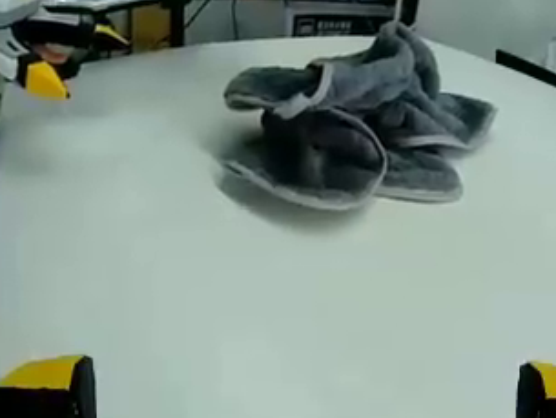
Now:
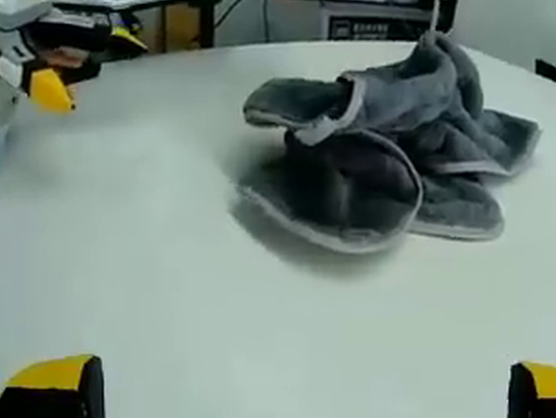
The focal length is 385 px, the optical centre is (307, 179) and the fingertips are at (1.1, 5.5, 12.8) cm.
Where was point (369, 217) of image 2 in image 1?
[340, 181]
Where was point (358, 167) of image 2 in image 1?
[328, 141]
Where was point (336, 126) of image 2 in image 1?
[308, 103]
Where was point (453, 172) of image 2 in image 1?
[414, 145]
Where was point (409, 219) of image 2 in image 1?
[375, 185]
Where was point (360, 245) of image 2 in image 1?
[335, 203]
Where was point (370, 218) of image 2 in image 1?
[342, 182]
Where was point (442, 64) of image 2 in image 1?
[400, 50]
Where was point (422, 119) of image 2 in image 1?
[383, 98]
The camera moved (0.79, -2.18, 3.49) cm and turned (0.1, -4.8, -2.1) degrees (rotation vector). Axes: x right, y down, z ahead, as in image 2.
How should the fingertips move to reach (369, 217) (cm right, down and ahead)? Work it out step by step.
Same point in image 1: (340, 181)
Lens distortion: small
With the camera's turn undone = (340, 181) rotated by (-0.1, 4.8, 2.1) degrees = (373, 184)
Shift in y = 184 - 217 = -33 px
Pixels from centre = 184 - 179 = 5 px
Depth = (focal length * move down - pixels from centre * move ahead) / shift = (385 * (-2.18) - 5 * 3.49) / (-33) = (-839.3 - 17.45) / (-33) = -856.75 / (-33) = 26.0 cm
Right of the camera = (x - centre x) * depth / focal length = (369 - 307) * 26.0 / 385 = 4.2 cm
Down from the camera = (y - centre y) * depth / focal length = (217 - 179) * 26.0 / 385 = 2.6 cm
Offset = (right, down, depth) - fingertips = (4.2, 2.6, 26.0) - (1.1, 5.5, 12.8) = (3.1, -2.9, 13.2) cm
Between the fingers? no
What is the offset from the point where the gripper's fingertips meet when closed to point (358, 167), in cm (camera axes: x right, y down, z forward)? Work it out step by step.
Same point in image 1: (328, 141)
Lens distortion: small
With the camera's turn undone = (328, 141) rotated by (-0.1, 4.8, 2.1) degrees = (362, 143)
Shift in y = 143 - 167 = -24 px
Pixels from centre = 143 - 179 = -36 px
Depth = (focal length * move down - pixels from centre * move ahead) / shift = (385 * (-2.18) - (-36) * 3.49) / (-24) = (-839.3 - (-125.64)) / (-24) = -713.66 / (-24) = 29.7 cm
Right of the camera = (x - centre x) * depth / focal length = (358 - 307) * 29.7 / 385 = 3.9 cm
Down from the camera = (y - centre y) * depth / focal length = (167 - 179) * 29.7 / 385 = -0.9 cm
Offset = (right, down, depth) - fingertips = (3.9, -0.9, 29.7) - (1.1, 5.5, 12.8) = (2.8, -6.4, 16.9) cm
Between the fingers? no
